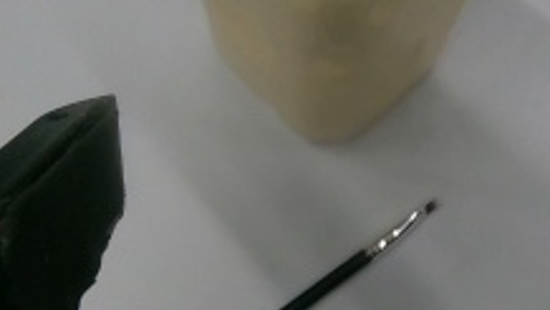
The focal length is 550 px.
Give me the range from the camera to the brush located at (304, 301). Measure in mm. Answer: 213 mm
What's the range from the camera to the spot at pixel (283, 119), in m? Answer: 0.239 m
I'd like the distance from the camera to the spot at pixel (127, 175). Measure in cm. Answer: 23.3 cm
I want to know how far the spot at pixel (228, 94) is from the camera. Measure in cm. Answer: 24.5 cm
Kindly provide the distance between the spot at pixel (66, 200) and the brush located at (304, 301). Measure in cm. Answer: 15.1 cm
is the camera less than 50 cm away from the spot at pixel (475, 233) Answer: yes
